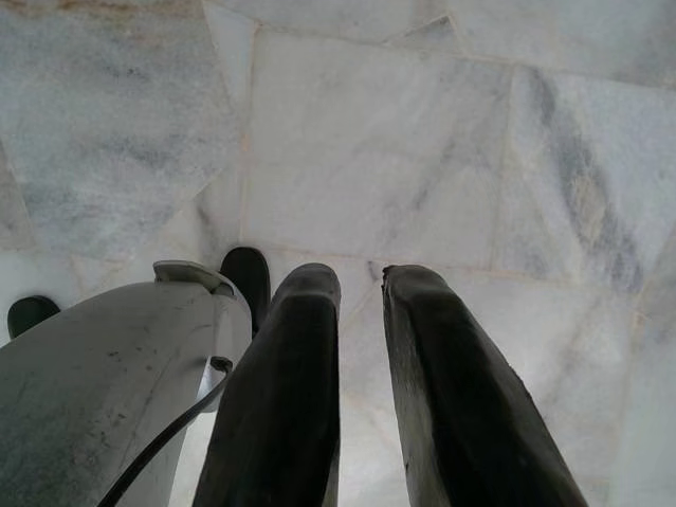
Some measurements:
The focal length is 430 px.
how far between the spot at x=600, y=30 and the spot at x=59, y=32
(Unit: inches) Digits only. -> 31.6
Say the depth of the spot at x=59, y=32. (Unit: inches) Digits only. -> 23.3
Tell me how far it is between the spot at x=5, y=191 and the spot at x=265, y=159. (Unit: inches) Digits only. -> 14.4
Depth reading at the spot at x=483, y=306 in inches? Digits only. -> 26.4
